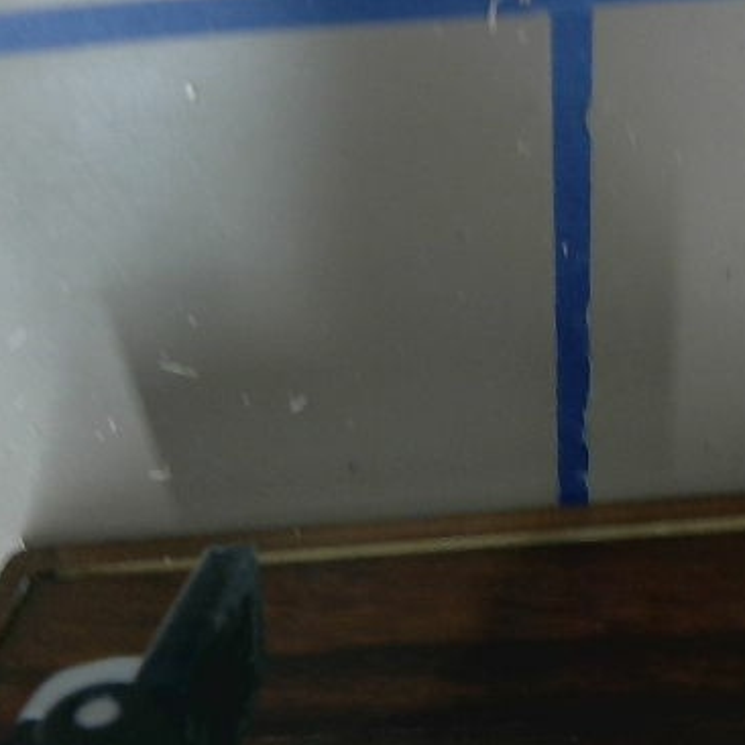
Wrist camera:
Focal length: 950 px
The horizontal and vertical correction to target the drawer at [572, 640] is 1.5 centimetres right and 6.7 centimetres down.
From the look of it, the drawer at [572, 640] is 25.8 centimetres from the camera.
